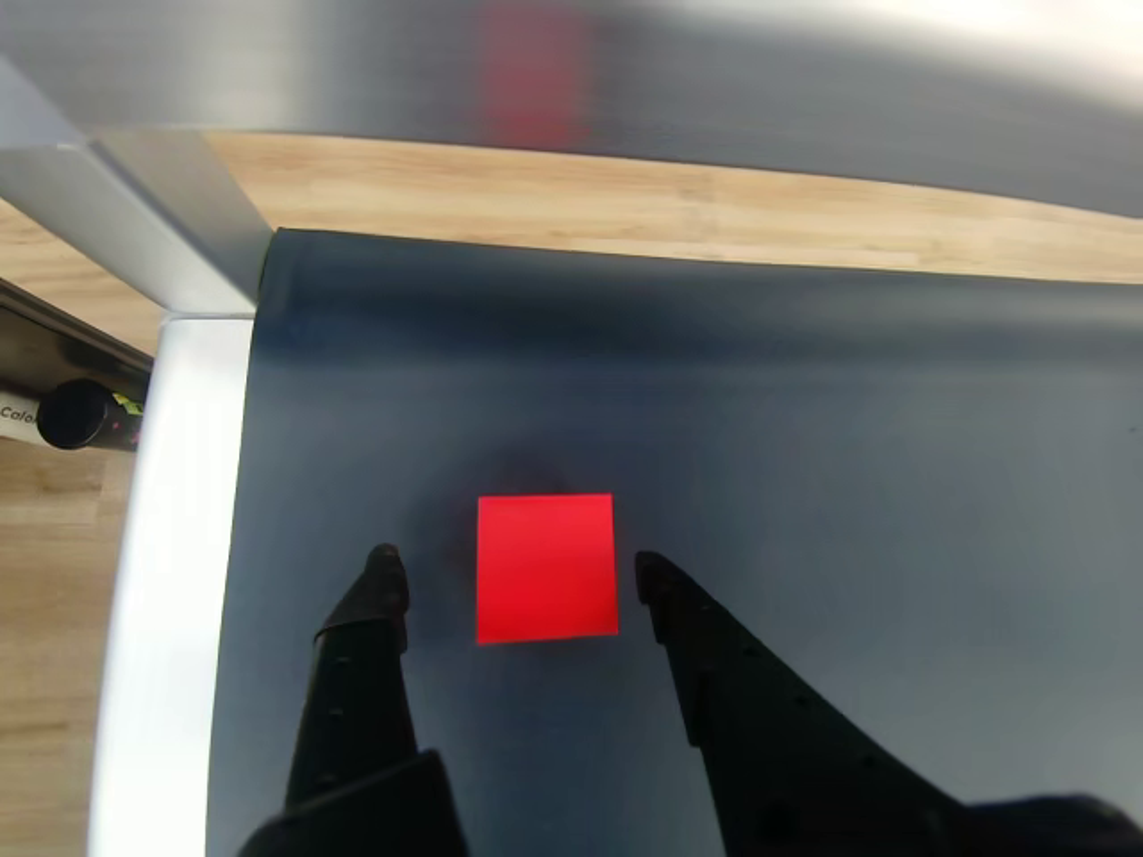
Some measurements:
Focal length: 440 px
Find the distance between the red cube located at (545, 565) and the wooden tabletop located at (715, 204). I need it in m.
~1.229 metres
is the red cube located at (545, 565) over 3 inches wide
no
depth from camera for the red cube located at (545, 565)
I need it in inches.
~3.7 inches
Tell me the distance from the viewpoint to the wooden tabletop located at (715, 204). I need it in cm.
~109.8 centimetres
